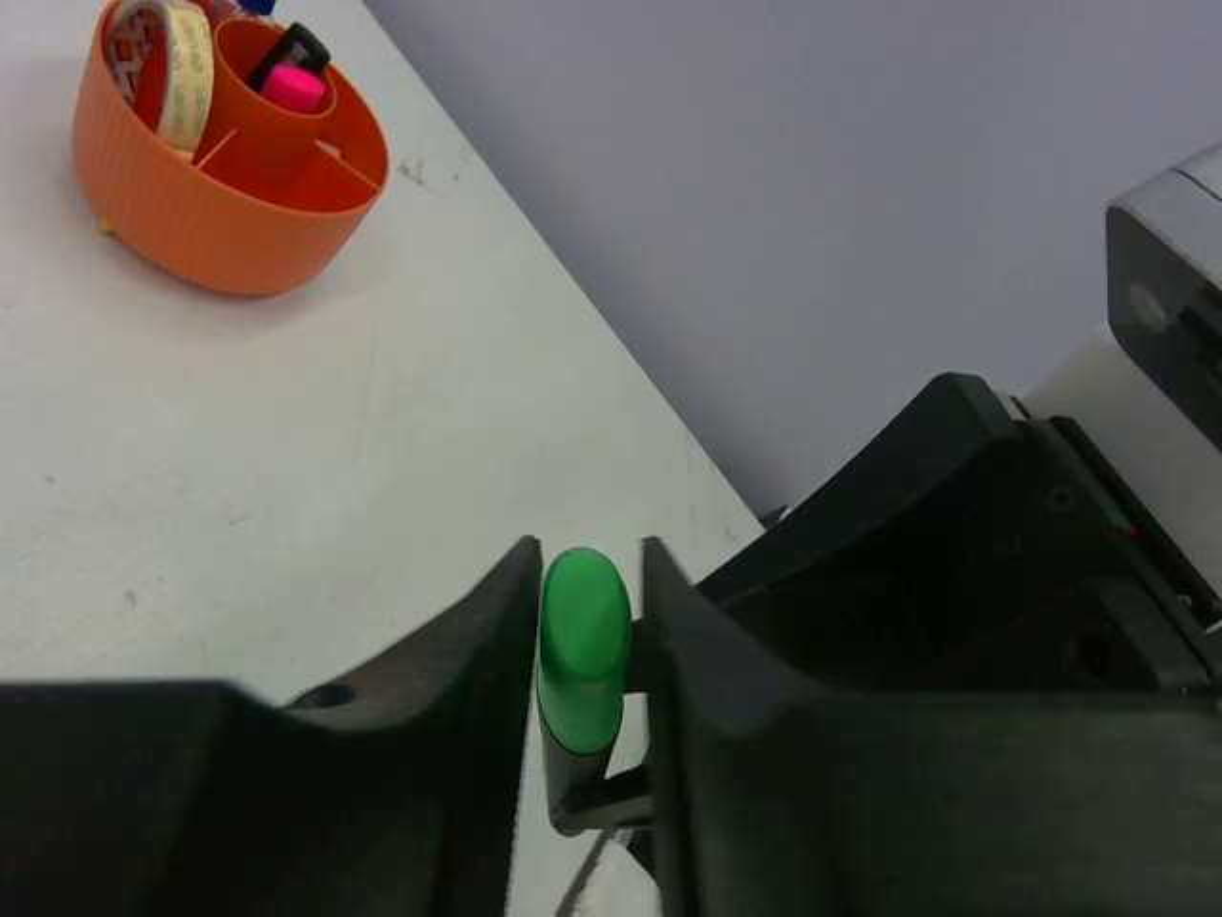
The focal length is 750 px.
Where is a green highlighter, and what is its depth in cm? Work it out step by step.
Pixel: (587, 612)
Endpoints: (537, 683), (623, 687)
Apparent span = √((623 − 537)² + (687 − 683)²) = 86 px
True span ≈ 1.5 cm
Distance from the camera = focal length × true span ÷ apparent span = 750 × 1.5 ÷ 86 = 13.1 cm
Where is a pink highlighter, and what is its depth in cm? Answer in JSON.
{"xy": [291, 86], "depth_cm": 36.7}
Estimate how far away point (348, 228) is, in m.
0.422
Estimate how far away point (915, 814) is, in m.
0.030
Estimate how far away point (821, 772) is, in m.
0.032
